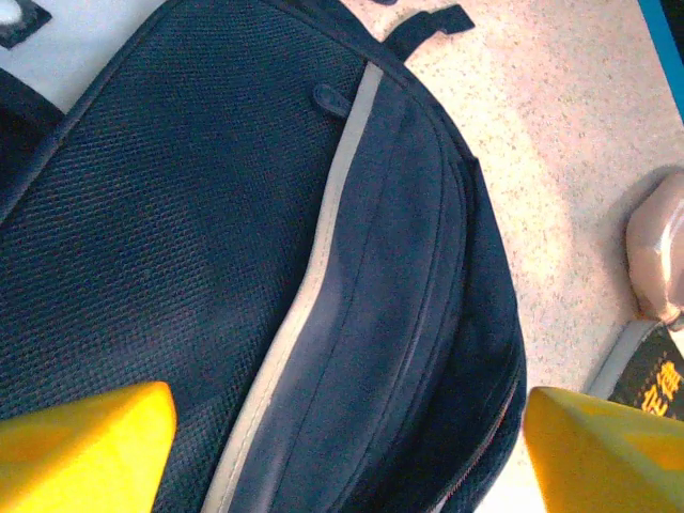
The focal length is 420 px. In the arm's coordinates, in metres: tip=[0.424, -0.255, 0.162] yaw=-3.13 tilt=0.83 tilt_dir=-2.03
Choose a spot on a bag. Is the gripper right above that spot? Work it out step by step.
Bag: at (252, 224)
Going straight down, the gripper lands at: (263, 388)
Error right in the picture: about -0.006 m
Error up in the picture: about 0.064 m
Picture right, in the arm's axes = (cos(yaw), sin(yaw)) = (cos(-3.13), sin(-3.13)) = (-1.000, -0.012)
Picture up, in the arm's axes = (-sin(yaw), cos(yaw)) = (0.012, -1.000)
Move = error right * picture right + error up * picture up = -0.006 * (-1.000, -0.012) + 0.064 * (0.012, -1.000) = (0.007, -0.064) m
New position = tip + move = (0.424, -0.255) + (0.007, -0.064) = (0.431, -0.319) m
Distance to move = sqrt(0.007^2 + (-0.064)^2) = 0.064 m
Lined up (within 0.02 m)? 0.064 >= 0.02, so no
